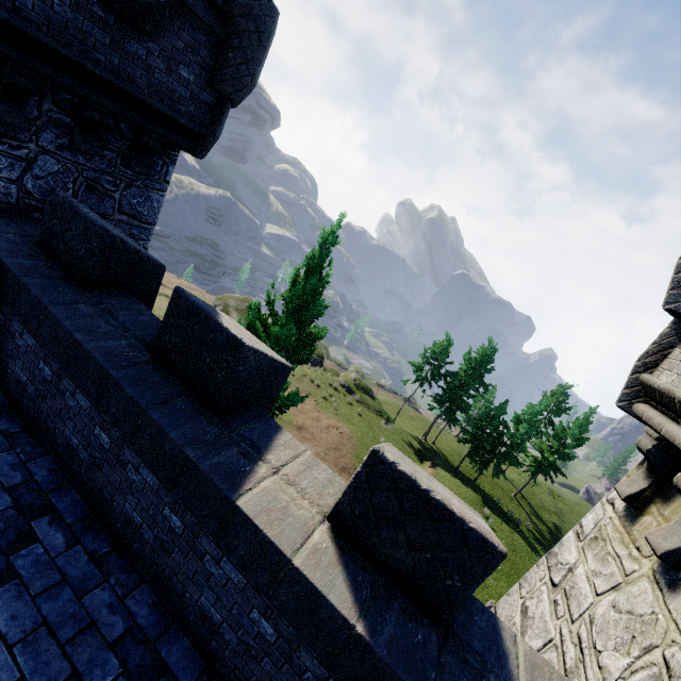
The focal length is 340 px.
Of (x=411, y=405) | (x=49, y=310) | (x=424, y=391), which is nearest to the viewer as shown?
(x=49, y=310)

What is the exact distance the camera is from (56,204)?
5020 millimetres

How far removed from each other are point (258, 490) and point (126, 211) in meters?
7.03

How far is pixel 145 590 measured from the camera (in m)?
3.64

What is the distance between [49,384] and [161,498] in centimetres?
226

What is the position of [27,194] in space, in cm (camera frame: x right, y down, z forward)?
(-545, -254, 592)

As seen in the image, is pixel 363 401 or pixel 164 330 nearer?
pixel 164 330

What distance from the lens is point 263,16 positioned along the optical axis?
6.51 m

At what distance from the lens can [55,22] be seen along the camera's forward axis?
475 centimetres

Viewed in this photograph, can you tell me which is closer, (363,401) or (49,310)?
(49,310)

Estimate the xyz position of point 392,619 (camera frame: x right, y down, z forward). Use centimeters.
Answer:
(43, 234, 285)

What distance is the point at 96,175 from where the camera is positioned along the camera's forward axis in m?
6.58

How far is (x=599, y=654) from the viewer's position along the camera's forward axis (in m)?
3.11

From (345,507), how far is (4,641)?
3.07 metres

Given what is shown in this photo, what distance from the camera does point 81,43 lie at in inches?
199

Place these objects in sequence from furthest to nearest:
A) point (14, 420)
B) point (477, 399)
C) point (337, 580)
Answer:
1. point (477, 399)
2. point (14, 420)
3. point (337, 580)

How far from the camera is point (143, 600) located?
355 cm

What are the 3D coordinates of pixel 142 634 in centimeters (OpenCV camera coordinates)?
(-195, 288, 334)

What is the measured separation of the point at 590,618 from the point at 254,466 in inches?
148

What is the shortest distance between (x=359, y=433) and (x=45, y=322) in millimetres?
30960

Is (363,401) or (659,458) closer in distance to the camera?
(659,458)

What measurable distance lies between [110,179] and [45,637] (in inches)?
286

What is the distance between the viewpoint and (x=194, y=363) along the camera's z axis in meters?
4.06
